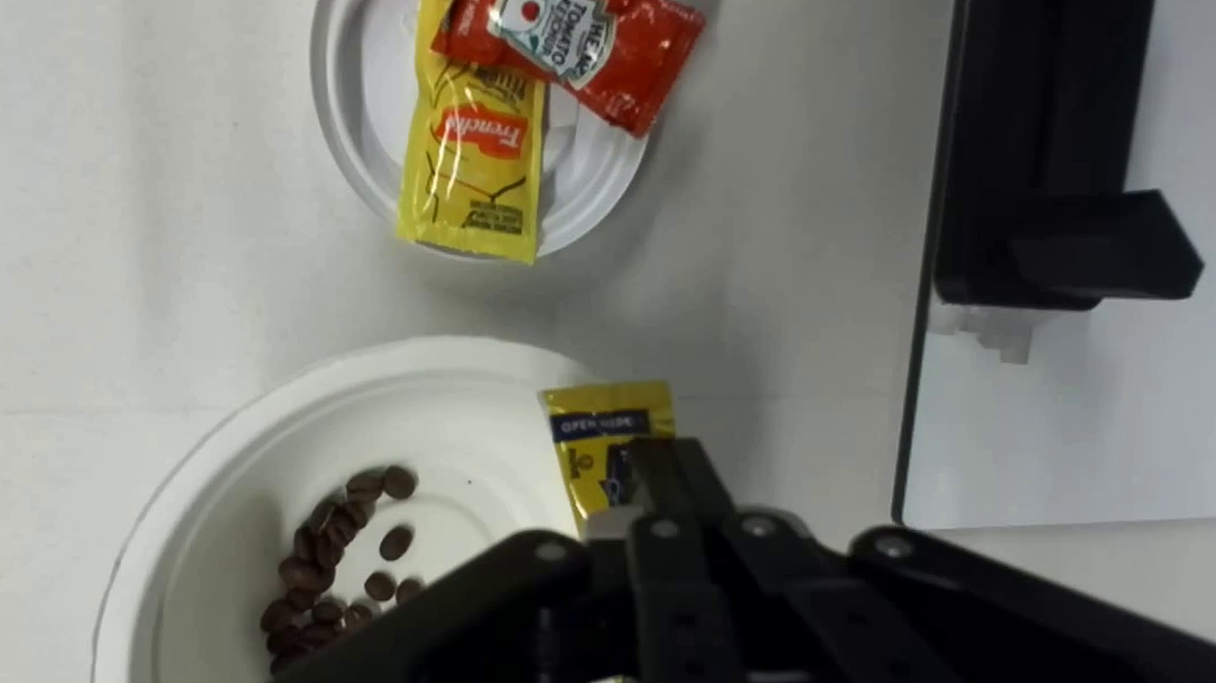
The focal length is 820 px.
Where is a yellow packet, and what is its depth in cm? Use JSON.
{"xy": [471, 164], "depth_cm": 20.9}
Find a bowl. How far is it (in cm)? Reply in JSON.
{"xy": [126, 643], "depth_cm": 18.6}
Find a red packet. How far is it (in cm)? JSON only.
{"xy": [572, 44], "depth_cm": 21.1}
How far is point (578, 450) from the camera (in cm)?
17.1
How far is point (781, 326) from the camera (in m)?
0.266
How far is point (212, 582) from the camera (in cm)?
20.9
